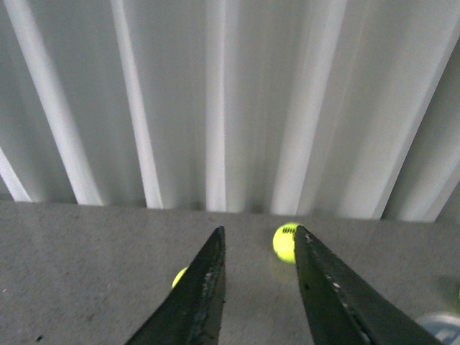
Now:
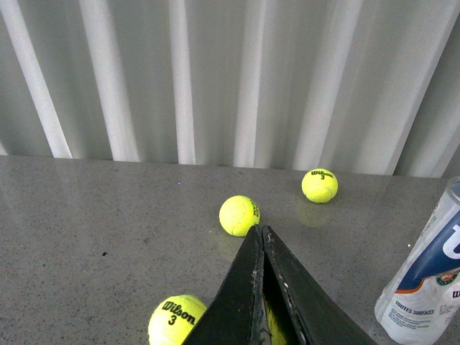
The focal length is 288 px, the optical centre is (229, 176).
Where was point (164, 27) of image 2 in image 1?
[116, 70]
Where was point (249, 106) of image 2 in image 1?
[216, 150]
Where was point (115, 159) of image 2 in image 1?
[78, 202]
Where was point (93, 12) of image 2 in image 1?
[33, 57]
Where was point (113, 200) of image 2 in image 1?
[65, 260]
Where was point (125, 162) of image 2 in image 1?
[88, 206]
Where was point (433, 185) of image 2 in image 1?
[425, 233]
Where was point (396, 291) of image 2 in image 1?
out of view
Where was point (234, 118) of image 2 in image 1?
[202, 162]
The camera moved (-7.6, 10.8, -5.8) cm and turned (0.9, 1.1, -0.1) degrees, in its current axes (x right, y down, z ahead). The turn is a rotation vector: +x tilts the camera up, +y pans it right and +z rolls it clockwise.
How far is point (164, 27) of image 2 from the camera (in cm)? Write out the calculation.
Match in image 1: (116, 70)
Lens distortion: small
With the camera's turn undone = (116, 70) rotated by (-0.9, -1.1, 0.1) degrees = (110, 74)
Shift in x = 110 - 164 = -54 px
Pixels from centre = 110 - 229 = -119 px
Depth = (focal length * move right - pixels from centre * move ahead) / shift = (288 * (-7.6) - (-119) * (-5.8)) / (-54) = (-2188.8 - 690.2) / (-54) = -2879 / (-54) = 53.3 cm
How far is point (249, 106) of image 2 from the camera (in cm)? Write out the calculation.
Match in image 1: (216, 150)
Lens distortion: small
With the camera's turn undone = (216, 150) rotated by (-0.9, -1.1, 0.1) degrees = (211, 155)
Shift in y = 155 - 106 = 49 px
Pixels from centre = 155 - 176 = -21 px
Depth = (focal length * move down - pixels from centre * move ahead) / shift = (288 * 10.8 - (-21) * (-5.8)) / 49 = (3110.4 - 121.8) / 49 = 2988.6 / 49 = 61.0 cm
